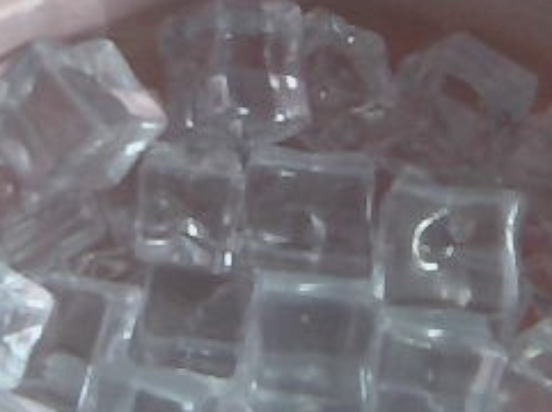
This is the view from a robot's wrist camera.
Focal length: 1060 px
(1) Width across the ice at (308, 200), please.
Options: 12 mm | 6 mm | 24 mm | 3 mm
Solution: 24 mm
